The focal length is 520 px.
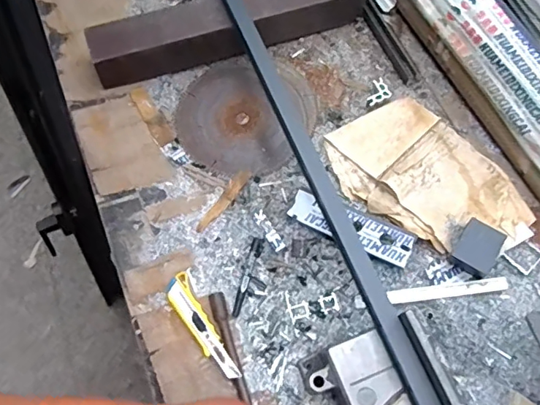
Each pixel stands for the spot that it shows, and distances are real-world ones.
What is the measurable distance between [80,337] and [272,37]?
39.18 inches

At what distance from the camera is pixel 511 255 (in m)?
0.834

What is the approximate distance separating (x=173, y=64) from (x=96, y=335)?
2.799 feet

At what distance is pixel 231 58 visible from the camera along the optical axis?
1.001m

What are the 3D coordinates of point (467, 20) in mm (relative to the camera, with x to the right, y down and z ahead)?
(349, -321, 915)

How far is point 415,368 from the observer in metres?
0.685

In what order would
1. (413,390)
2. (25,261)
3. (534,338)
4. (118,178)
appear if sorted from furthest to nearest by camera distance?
(25,261) > (118,178) > (534,338) > (413,390)

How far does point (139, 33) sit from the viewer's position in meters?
0.920

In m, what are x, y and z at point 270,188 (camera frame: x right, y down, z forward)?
(0.000, -0.024, 0.904)

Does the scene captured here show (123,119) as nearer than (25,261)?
Yes

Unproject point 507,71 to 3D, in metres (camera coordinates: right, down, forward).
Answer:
(0.402, -0.222, 0.877)

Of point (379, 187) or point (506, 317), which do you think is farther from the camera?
point (379, 187)

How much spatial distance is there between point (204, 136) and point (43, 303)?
895 mm

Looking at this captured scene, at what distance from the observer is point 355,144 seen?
0.938 m

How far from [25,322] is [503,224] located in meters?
1.312

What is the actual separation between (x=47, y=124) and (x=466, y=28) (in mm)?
715

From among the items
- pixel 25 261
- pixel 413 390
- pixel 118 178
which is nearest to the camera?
pixel 413 390

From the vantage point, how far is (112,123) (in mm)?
939

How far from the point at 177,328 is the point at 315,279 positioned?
0.228 m

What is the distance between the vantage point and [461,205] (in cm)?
86.5

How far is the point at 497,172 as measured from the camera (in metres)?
0.899

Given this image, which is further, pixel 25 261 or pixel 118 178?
pixel 25 261

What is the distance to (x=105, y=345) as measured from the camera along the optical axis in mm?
1447
